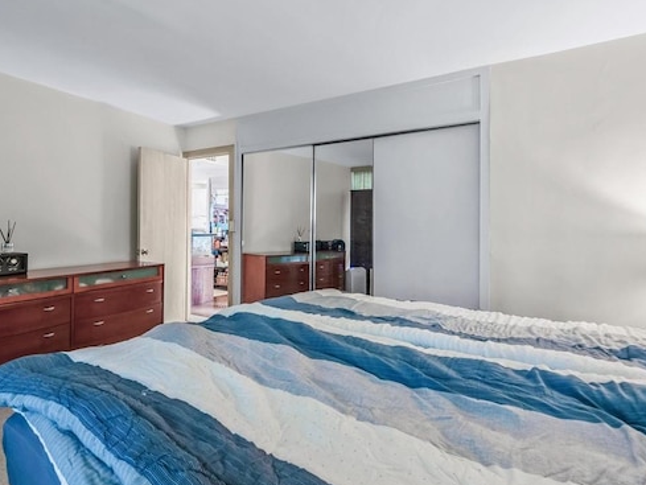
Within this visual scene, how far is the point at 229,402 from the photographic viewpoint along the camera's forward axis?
110 cm

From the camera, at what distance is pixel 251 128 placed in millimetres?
4306

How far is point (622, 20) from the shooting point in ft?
7.71

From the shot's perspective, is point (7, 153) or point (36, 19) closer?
point (36, 19)

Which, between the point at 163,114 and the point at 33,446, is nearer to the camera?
the point at 33,446

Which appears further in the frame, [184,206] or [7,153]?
[184,206]

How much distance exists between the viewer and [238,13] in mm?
2235

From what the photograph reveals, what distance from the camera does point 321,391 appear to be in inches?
45.9

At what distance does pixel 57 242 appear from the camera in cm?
354

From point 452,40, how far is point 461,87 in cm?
62

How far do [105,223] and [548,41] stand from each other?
4.23m

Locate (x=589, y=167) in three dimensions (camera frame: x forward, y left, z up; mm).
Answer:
(2698, -1842, 526)

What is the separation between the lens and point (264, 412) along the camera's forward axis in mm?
1037

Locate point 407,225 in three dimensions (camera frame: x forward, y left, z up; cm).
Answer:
(349, -76, 16)

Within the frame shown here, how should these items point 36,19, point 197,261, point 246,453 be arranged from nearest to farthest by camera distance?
point 246,453 < point 36,19 < point 197,261

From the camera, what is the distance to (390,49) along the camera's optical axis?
2732mm

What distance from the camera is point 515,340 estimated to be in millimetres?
1698

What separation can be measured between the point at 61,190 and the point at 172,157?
4.13 feet

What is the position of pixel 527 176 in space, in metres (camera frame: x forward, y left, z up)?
(2.91, -1.53, 0.50)

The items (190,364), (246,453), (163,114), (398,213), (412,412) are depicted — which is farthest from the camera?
(163,114)

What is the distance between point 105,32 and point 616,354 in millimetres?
3232

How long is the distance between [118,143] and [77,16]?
6.54 ft

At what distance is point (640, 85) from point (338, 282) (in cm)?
280
